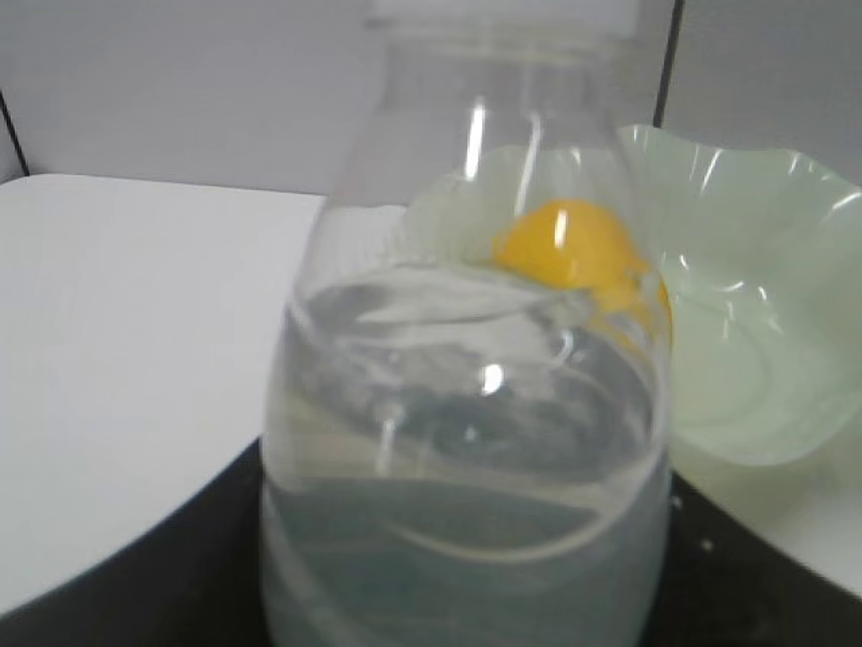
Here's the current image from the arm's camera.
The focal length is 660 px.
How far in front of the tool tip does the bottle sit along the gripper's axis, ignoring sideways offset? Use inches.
10.3 inches.

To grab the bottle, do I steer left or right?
Easy: right.

